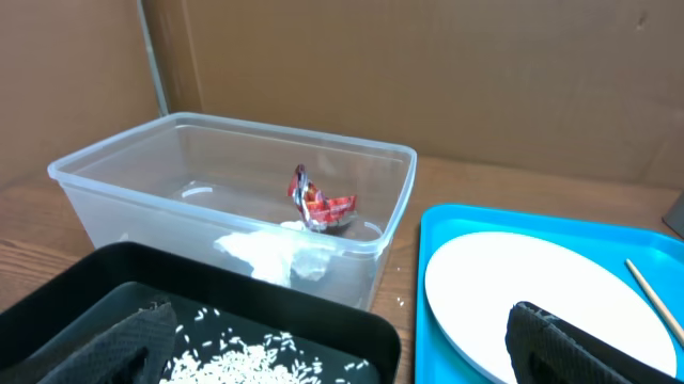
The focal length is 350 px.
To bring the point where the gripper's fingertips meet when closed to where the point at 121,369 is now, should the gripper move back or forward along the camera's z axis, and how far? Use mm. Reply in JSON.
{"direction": "back", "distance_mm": 22}

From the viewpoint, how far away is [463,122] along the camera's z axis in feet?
1.865

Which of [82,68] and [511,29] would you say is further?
[82,68]

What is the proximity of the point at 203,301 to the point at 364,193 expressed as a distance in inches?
8.18

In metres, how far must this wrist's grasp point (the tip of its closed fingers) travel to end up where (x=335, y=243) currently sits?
0.146

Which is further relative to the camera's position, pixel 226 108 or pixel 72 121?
pixel 226 108

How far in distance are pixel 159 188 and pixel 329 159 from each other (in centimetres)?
21.9

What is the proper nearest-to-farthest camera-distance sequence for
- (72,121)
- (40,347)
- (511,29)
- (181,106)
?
(40,347)
(511,29)
(72,121)
(181,106)

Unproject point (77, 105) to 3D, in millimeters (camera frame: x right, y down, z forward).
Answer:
(-431, -142, 557)

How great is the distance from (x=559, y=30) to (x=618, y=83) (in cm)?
11.5

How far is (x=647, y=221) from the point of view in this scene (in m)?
0.454

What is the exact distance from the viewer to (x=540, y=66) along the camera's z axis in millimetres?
499

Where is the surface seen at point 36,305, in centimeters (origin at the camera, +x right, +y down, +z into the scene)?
(-22.7, 8.4, 25.4)

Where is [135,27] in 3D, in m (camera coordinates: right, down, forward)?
(-0.388, -0.309, 0.640)

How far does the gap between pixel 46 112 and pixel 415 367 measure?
24.03 inches

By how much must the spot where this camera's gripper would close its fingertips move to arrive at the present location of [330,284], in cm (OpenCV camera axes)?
(-0.9, 3.8, 17.6)

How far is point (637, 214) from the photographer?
0.466 m

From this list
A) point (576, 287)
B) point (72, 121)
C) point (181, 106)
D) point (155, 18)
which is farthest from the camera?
point (181, 106)

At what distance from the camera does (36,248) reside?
35.9 cm

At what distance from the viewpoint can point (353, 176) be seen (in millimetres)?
410

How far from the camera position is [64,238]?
14.73 inches

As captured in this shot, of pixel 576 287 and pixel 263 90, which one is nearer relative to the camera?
pixel 576 287

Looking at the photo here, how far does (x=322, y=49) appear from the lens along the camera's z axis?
58.0 cm

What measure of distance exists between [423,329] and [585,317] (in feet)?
0.493

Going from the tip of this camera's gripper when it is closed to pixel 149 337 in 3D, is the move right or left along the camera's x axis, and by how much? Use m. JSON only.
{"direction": "left", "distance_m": 0.045}

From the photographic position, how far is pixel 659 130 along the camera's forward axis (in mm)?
499

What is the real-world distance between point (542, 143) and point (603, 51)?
0.145 meters
